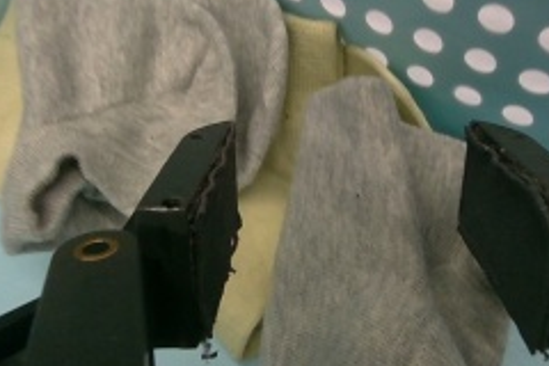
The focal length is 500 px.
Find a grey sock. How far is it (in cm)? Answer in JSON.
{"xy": [149, 65], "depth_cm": 15.0}
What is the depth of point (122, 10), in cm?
14.9
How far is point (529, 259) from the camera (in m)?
0.075
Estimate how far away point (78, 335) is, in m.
0.051
